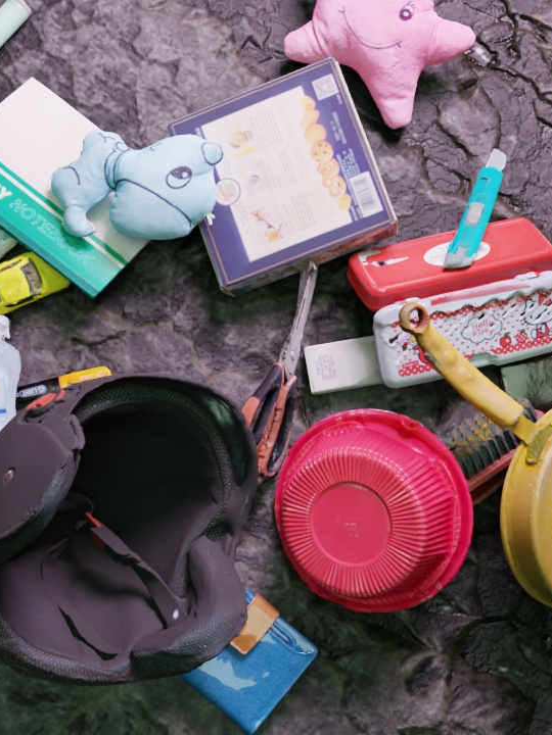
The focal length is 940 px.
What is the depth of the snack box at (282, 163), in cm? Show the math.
Edges: (200, 227), (376, 161)
Physical size ≈ 18.5 cm
Apparent size = √((376 - 200)² + (227 - 161)²) = 188 px
Depth = focal length × physical size / apparent size = 940 × 18.5 / 188 = 92.5 cm
